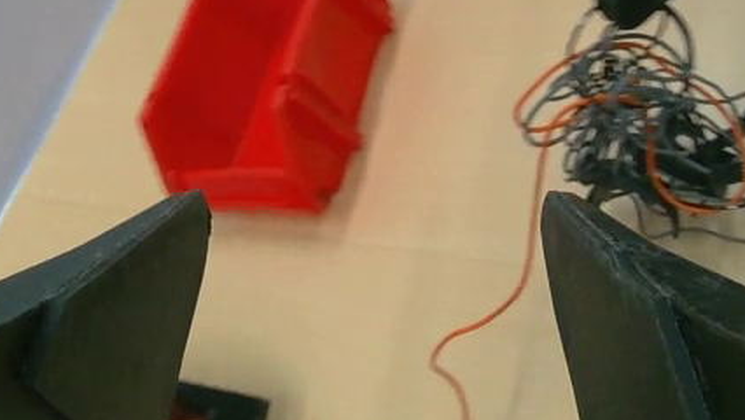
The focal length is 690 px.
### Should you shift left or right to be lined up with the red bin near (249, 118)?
Left

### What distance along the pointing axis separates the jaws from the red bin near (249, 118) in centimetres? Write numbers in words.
Twenty-three centimetres

